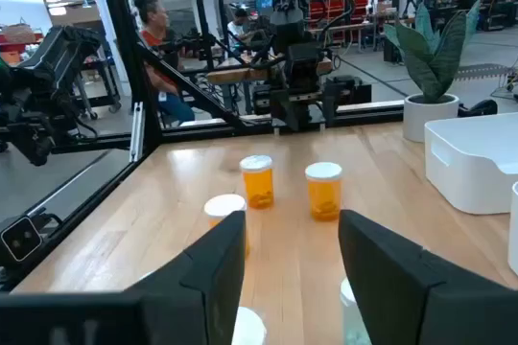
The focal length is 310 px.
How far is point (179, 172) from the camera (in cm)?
58.5
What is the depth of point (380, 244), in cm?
7.8
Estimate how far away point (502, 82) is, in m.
3.487
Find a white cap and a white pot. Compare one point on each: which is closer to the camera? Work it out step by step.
White cap: pixel (323, 171), depth ≈ 38.9 cm
White pot: pixel (421, 113), depth ≈ 58.3 cm
Compare the depths: 38.9 < 58.3
Answer: white cap
